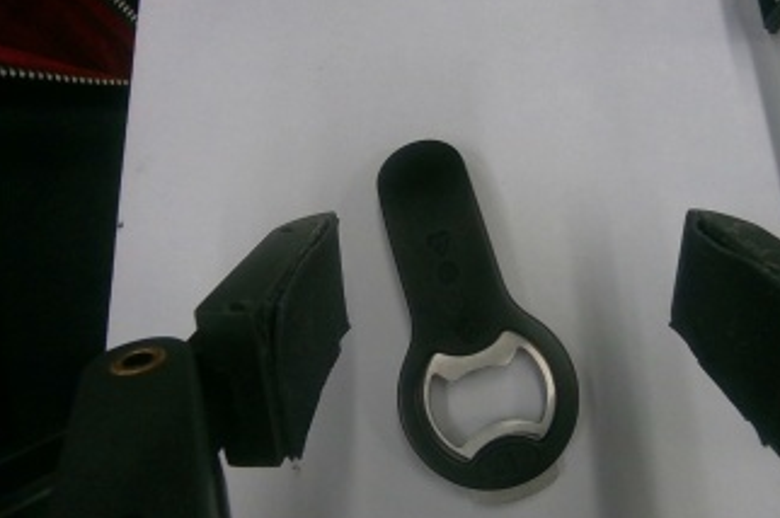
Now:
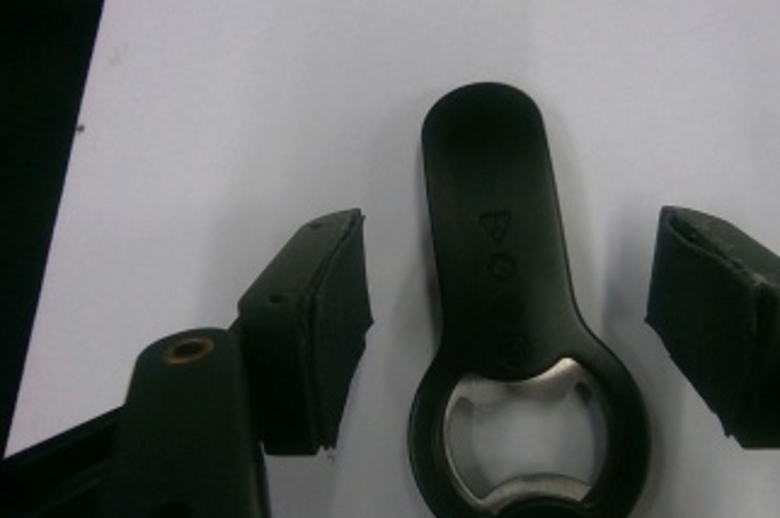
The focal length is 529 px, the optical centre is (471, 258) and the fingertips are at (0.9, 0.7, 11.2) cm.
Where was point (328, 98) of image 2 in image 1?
[305, 170]
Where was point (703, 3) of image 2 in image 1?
[574, 55]
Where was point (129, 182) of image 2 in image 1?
[162, 259]
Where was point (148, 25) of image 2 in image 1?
[162, 139]
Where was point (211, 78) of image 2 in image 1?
[215, 170]
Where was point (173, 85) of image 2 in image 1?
[186, 181]
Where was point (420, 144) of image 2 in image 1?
[378, 193]
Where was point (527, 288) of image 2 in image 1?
[469, 284]
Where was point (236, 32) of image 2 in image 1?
[230, 134]
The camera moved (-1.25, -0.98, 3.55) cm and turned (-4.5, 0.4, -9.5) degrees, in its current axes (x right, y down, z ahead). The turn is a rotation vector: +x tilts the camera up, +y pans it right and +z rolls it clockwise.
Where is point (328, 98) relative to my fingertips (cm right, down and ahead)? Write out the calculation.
Same point in image 1: (305, 170)
Lens distortion: small
Without the rotation = (305, 170) rotated by (4.5, -0.4, 9.5) degrees = (318, 99)
Parallax in x = 318 - 328 = -10 px
Pixels from centre = 318 - 471 = -153 px
Depth = (focal length * move right - pixels from centre * move ahead) / parallax = (529 * (-1.25) - (-153) * 3.55) / (-10) = (-661.25 - (-543.15)) / (-10) = -118.1 / (-10) = 11.8 cm
Right of the camera = (x - centre x) * depth / focal length = (328 - 471) * 11.8 / 529 = -3.2 cm
Down from the camera = (y - centre y) * depth / focal length = (98 - 258) * 11.8 / 529 = -3.6 cm
From the fingertips = (right, down, depth) - fingertips = (-3.2, -3.6, 11.8) - (0.9, 0.7, 11.2) = (-4.1, -4.3, 0.6) cm
Between the fingers? no
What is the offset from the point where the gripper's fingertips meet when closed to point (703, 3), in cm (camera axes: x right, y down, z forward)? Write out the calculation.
Same point in image 1: (574, 55)
Lens distortion: small
Without the rotation = (574, 55) rotated by (4.5, -0.4, 9.5) degrees = (610, 27)
Parallax in x = 610 - 703 = -93 px
Pixels from centre = 610 - 471 = 139 px
Depth = (focal length * move right - pixels from centre * move ahead) / parallax = (529 * (-1.25) - 139 * 3.55) / (-93) = (-661.25 - 493.45) / (-93) = -1154.7 / (-93) = 12.4 cm
Right of the camera = (x - centre x) * depth / focal length = (703 - 471) * 12.4 / 529 = 5.4 cm
Down from the camera = (y - centre y) * depth / focal length = (3 - 258) * 12.4 / 529 = -6.0 cm
From the fingertips = (right, down, depth) - fingertips = (5.4, -6.0, 12.4) - (0.9, 0.7, 11.2) = (4.5, -6.7, 1.2) cm
Between the fingers? no
